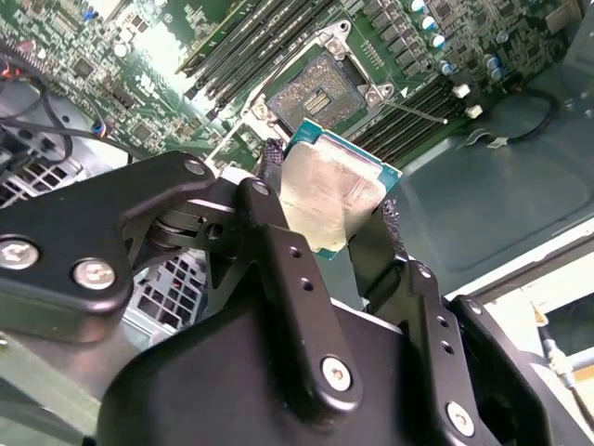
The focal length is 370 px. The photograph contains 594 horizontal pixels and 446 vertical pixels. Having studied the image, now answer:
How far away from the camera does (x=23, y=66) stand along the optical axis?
258mm

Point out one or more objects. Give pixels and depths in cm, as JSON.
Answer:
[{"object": "cpu", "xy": [339, 190], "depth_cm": 14.4}]

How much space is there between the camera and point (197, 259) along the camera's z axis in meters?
0.396

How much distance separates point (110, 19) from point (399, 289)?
260 mm

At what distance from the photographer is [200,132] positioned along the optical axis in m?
0.295

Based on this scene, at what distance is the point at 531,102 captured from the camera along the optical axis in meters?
0.254

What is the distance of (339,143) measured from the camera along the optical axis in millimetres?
138

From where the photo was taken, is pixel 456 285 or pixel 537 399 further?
pixel 456 285

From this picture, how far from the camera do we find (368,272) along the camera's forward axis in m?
0.138

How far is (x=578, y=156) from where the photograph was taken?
0.203 meters

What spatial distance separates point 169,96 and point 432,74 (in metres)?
0.197

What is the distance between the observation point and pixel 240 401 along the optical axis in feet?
0.188

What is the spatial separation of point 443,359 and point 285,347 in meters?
0.038

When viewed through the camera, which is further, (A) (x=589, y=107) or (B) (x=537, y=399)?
(A) (x=589, y=107)

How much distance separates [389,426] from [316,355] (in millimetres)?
20

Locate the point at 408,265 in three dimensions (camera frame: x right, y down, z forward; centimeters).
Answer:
(3.8, 1.5, 12.2)

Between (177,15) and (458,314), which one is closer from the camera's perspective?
(458,314)

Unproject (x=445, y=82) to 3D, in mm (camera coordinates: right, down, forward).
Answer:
(109, -101, 267)
